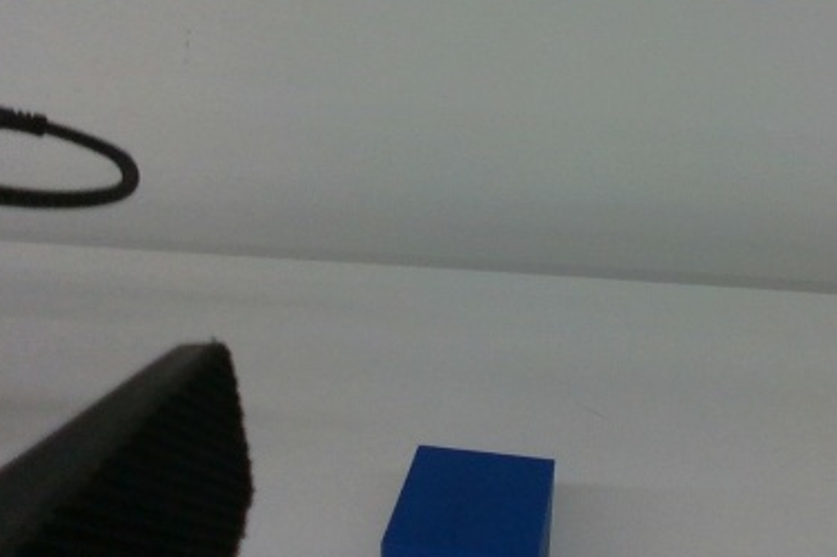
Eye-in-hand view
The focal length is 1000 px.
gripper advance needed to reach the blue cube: 20 cm
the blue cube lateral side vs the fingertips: left
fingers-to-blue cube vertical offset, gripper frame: down by 17 cm
